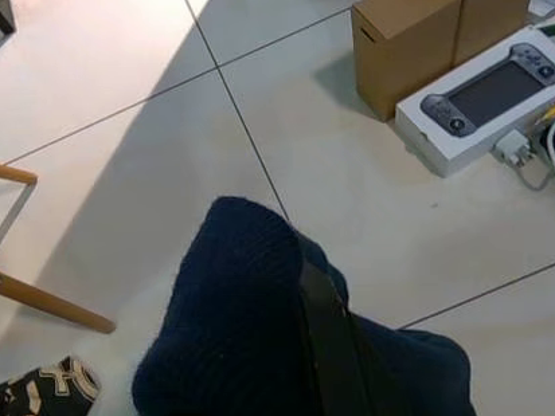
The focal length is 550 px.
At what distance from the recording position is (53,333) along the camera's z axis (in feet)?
2.679

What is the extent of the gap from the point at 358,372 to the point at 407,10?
71.9 cm

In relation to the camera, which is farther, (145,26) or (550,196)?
(145,26)

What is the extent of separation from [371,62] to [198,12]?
42.9 centimetres

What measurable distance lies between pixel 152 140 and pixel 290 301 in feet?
2.927

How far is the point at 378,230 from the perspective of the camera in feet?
2.614

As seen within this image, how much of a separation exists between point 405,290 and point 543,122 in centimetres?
29.7

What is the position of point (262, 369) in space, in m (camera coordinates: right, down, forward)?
(-0.002, 0.021, 0.072)

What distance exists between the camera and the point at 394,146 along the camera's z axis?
849 mm

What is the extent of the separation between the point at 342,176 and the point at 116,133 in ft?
1.355

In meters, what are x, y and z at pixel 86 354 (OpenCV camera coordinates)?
(-0.285, 0.220, 0.793)

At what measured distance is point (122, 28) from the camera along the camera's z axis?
107.0 cm

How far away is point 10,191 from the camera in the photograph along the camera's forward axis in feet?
3.108

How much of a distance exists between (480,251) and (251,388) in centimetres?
74.0

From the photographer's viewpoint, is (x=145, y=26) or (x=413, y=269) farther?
(x=145, y=26)

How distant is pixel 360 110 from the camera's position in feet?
2.911

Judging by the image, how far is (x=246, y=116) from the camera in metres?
0.924

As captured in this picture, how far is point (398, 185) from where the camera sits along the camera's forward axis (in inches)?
32.29

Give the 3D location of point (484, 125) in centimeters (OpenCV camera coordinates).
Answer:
(28.2, -11.4, 77.9)

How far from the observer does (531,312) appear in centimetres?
71.5
